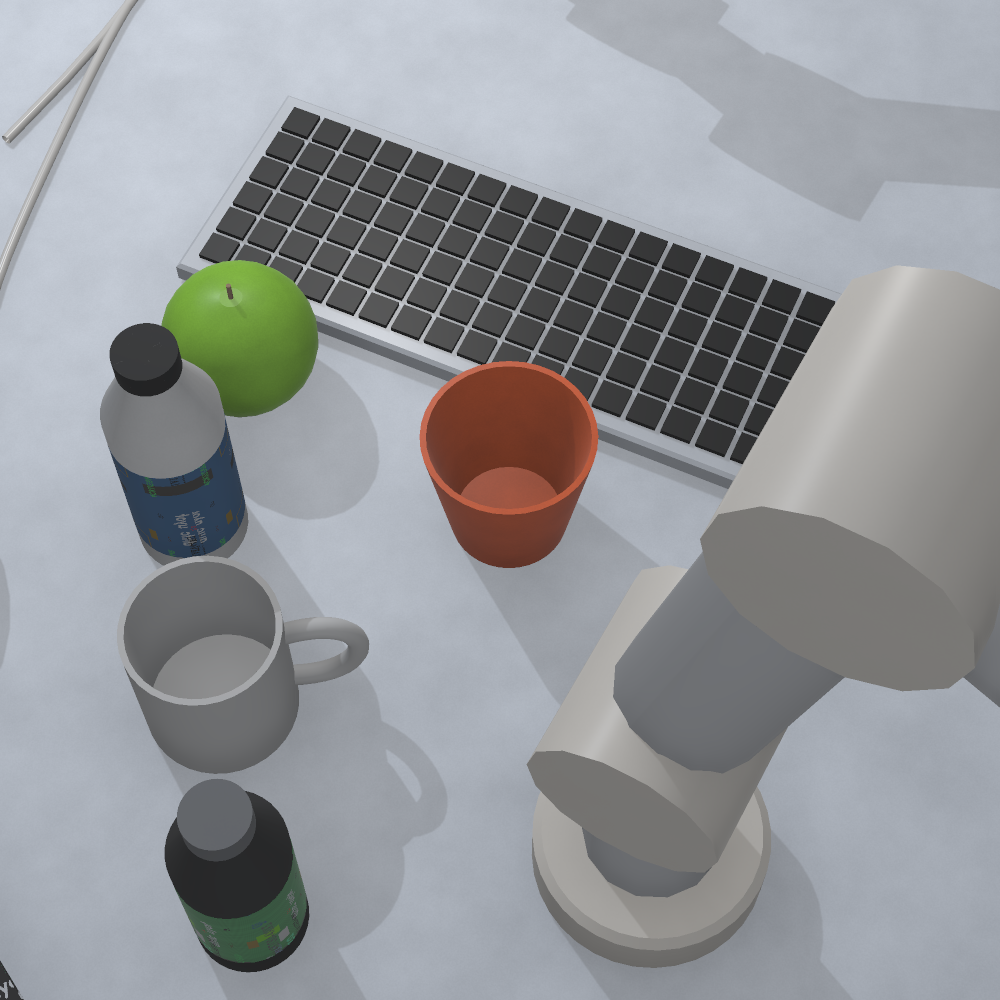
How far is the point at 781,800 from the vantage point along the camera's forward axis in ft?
3.069

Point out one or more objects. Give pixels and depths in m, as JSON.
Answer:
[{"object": "bottle", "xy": [172, 449], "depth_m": 0.897}, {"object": "cup", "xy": [508, 458], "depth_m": 1.014}]

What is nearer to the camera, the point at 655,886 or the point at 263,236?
the point at 655,886

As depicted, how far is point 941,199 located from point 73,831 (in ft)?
1.881

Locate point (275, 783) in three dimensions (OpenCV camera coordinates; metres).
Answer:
(-0.106, 0.133, 0.941)

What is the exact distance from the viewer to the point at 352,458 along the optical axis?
40.41 inches

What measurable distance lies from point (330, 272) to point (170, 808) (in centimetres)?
30.2

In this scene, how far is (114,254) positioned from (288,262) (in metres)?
0.100

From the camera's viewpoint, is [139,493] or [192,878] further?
[139,493]

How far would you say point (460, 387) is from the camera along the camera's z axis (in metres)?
0.960

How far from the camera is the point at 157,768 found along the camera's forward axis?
37.18 inches

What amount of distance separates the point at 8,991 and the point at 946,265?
60.8cm

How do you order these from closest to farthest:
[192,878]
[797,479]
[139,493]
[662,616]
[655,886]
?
[797,479]
[662,616]
[192,878]
[655,886]
[139,493]

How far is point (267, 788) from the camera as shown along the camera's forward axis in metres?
0.939

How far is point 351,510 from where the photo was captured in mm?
1012

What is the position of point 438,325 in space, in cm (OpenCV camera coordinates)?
(-3.2, -9.1, 104.6)

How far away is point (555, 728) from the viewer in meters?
0.757

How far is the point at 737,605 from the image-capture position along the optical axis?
576 millimetres
